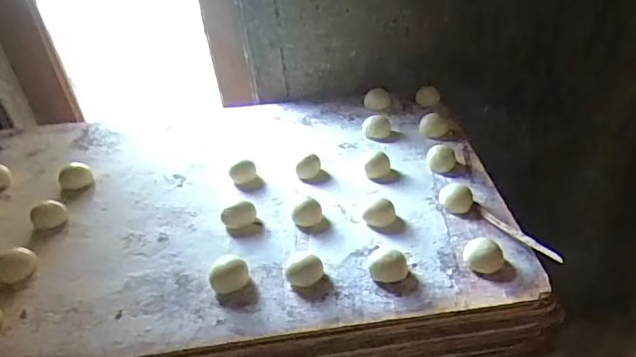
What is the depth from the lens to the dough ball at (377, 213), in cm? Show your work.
Opposite edges: (362, 216), (396, 216)
Physical size across the view ≈ 3.4 cm
Size in pixels = 396 - 362 = 34 px
Focal length ≈ 530 px
Distance = focal length × physical size / size in pixels = 530 × 3.4 / 34 = 53.0 cm
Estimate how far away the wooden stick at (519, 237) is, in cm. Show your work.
Opposite edges: (477, 209), (563, 264)
Physical size across the view ≈ 9.5 cm
Size in pixels = √((563 - 477)² + (264 - 209)²) = 102 px
Distance = focal length × physical size / size in pixels = 530 × 9.5 / 102 = 49.4 cm
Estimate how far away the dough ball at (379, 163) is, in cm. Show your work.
Opposite edges: (377, 151), (377, 179)
Physical size across the view ≈ 3.2 cm
Size in pixels = 179 - 151 = 28 px
Distance = focal length × physical size / size in pixels = 530 × 3.2 / 28 = 60.6 cm
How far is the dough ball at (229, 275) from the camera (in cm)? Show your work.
Opposite edges: (208, 275), (250, 275)
Physical size across the view ≈ 3.6 cm
Size in pixels = 250 - 208 = 42 px
Distance = focal length × physical size / size in pixels = 530 × 3.6 / 42 = 45.4 cm
